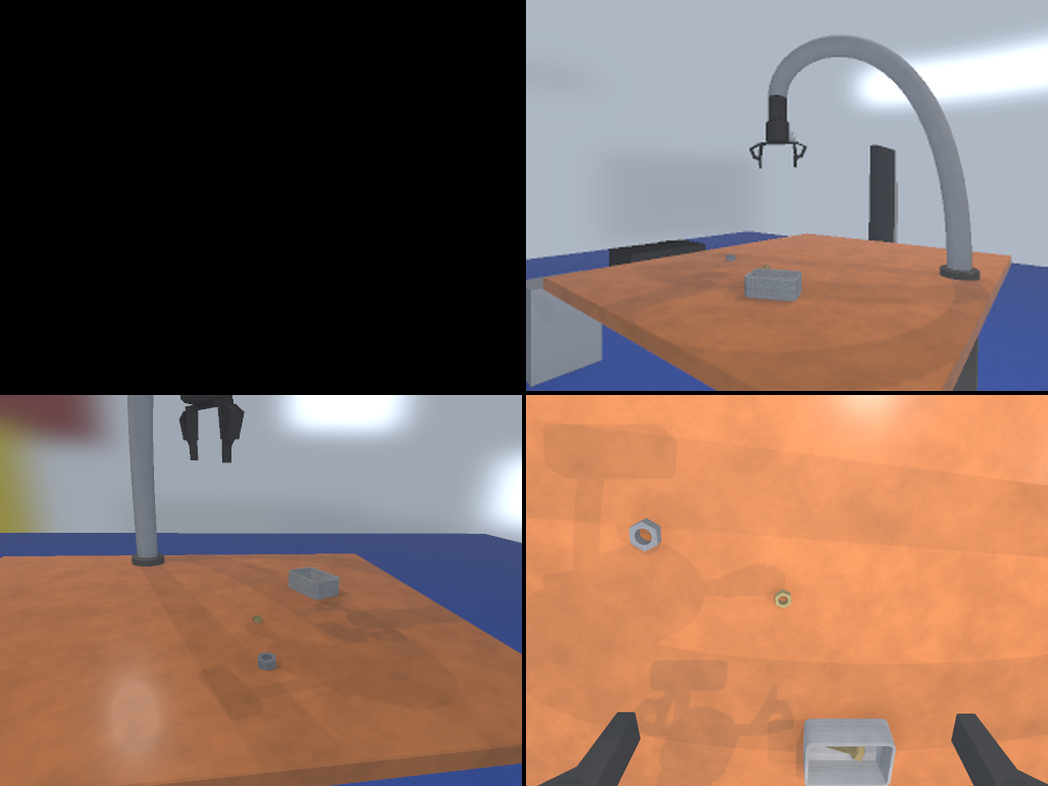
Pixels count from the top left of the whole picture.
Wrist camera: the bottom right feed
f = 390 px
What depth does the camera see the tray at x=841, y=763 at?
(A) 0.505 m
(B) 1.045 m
A
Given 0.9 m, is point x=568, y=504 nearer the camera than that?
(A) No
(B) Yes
B
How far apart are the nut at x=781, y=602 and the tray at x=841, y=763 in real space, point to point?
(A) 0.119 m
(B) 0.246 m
B
